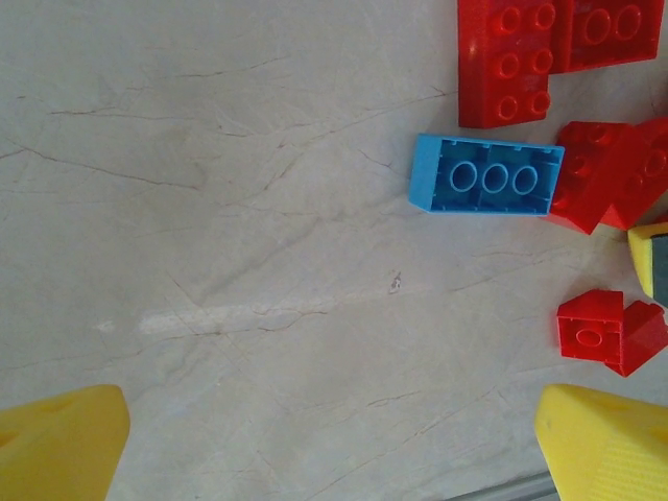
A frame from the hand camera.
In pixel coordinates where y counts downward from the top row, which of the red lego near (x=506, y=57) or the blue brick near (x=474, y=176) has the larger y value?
the blue brick

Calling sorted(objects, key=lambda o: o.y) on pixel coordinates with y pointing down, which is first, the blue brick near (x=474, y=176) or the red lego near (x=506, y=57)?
the red lego

